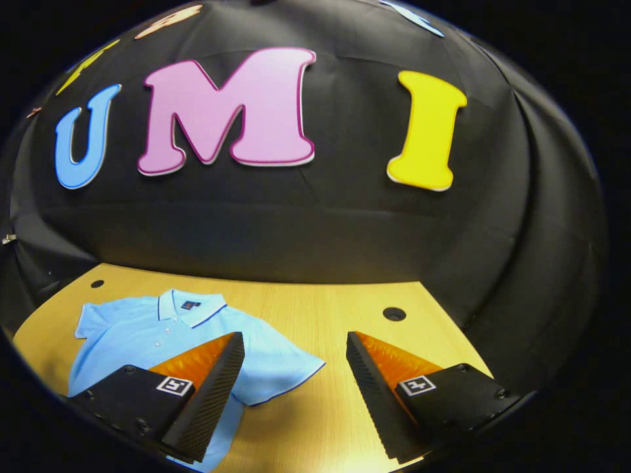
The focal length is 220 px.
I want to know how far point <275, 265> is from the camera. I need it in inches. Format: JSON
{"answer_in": 19.7}
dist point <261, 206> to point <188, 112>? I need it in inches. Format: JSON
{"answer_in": 10.7}
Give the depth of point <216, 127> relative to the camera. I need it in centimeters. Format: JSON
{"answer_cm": 30.8}
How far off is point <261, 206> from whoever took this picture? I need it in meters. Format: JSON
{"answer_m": 0.405}
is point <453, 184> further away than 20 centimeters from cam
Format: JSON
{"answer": true}
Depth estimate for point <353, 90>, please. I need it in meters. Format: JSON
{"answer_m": 0.302}
